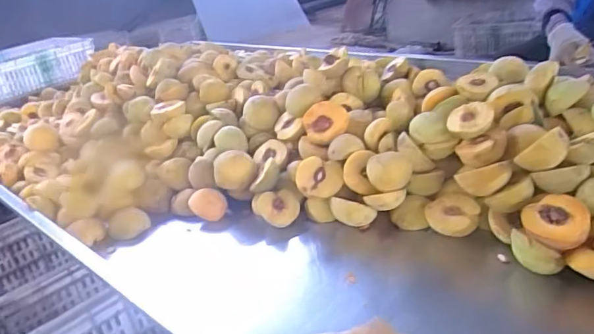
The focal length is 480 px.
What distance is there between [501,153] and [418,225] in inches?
6.06

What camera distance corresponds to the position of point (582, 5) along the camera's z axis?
49.76 inches

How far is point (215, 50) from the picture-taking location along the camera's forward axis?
121.0 centimetres

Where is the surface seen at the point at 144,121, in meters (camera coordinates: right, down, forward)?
(-0.319, -0.094, 1.011)

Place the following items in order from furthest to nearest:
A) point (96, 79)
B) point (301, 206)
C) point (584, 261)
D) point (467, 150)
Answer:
point (96, 79), point (301, 206), point (467, 150), point (584, 261)

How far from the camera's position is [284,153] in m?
0.85

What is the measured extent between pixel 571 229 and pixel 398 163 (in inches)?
9.28

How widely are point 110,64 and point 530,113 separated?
1047mm

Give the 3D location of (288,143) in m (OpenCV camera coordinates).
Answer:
(-0.016, -0.044, 0.883)

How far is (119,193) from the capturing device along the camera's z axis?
856mm

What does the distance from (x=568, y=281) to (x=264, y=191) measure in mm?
446

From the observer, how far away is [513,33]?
7.471 ft

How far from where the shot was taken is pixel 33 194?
2.793ft

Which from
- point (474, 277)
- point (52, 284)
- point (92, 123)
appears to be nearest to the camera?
point (474, 277)

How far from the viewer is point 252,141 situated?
36.05 inches

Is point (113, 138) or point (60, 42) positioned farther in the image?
point (60, 42)

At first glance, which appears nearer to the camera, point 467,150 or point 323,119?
point 467,150

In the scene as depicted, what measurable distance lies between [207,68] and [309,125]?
43.3cm

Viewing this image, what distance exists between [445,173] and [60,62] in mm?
1553

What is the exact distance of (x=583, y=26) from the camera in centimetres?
127.8

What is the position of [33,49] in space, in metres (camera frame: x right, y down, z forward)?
(-0.984, -0.440, 1.809)

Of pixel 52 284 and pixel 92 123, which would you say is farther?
pixel 92 123

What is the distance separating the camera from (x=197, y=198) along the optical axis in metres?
0.84
